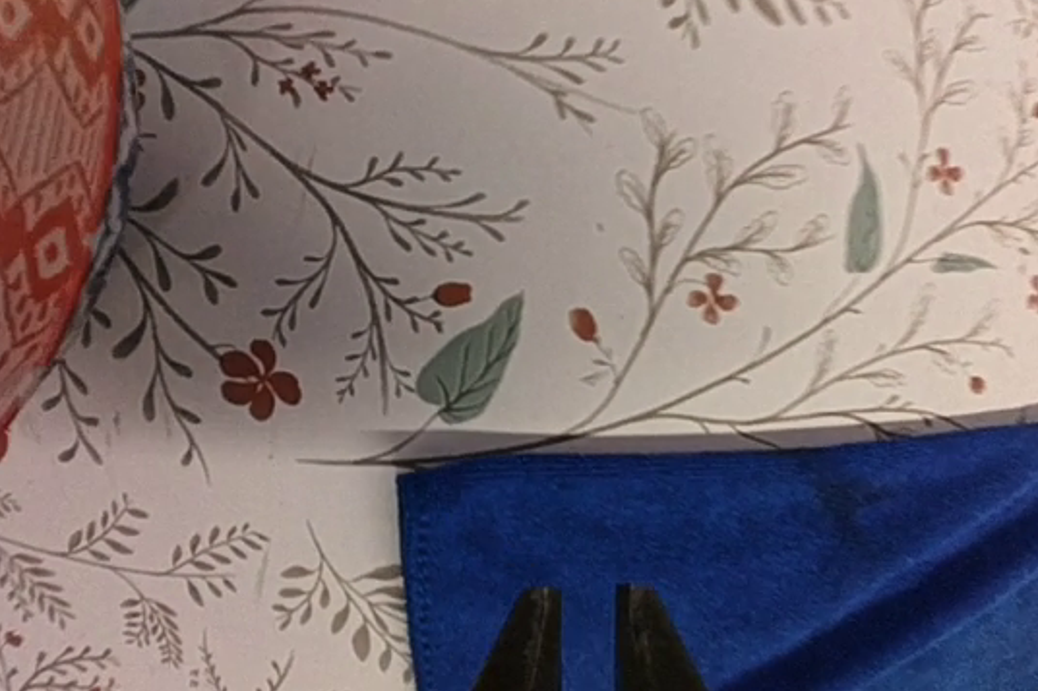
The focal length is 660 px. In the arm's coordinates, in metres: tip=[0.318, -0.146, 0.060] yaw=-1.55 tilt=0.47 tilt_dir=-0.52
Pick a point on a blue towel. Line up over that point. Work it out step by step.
Blue towel: pixel (874, 597)
Spot straight below the gripper: (526, 488)
Error right in the picture ≈ 0.105 m
Error up in the picture ≈ -0.049 m
Picture right, in the arm's axes = (cos(yaw), sin(yaw)) = (cos(-1.55), sin(-1.55)) = (0.021, -1.000)
Picture up, in the arm's axes = (-sin(yaw), cos(yaw)) = (1.000, 0.021)
Move = error right * picture right + error up * picture up = 0.105 * (0.021, -1.000) + (-0.049) * (1.000, 0.021) = (-0.047, -0.106) m
Target = tip + move = (0.318, -0.146) + (-0.047, -0.106) = (0.271, -0.252) m
Length of the move = sqrt((-0.047)^2 + (-0.106)^2) = 0.116 m
Lined up before moving (within 0.02 m)? 0.116 >= 0.02, so no
